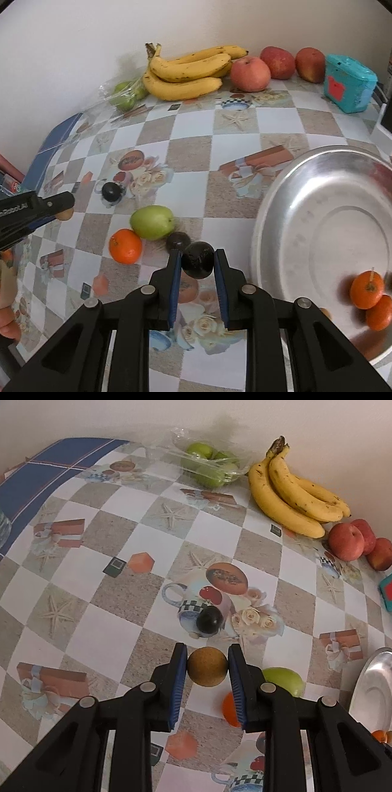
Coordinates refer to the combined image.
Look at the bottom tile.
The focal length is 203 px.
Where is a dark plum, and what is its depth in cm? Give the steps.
Pixel: (209, 621)
Endpoints: (202, 632), (218, 609)
Apparent span = √((218 - 202)² + (632 - 609)²) = 28 px
Physical span ≈ 2.8 cm
Depth = focal length · physical span / apparent span = 203 · 2.8 / 28 = 20.3 cm
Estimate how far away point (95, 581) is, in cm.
20.5
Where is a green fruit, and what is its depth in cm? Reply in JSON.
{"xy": [283, 680], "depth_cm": 16.8}
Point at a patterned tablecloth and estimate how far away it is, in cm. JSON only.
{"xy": [109, 613], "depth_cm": 19.5}
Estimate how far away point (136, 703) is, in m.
0.066
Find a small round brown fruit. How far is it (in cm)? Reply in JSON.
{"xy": [207, 666], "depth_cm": 11.1}
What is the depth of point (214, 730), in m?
0.167
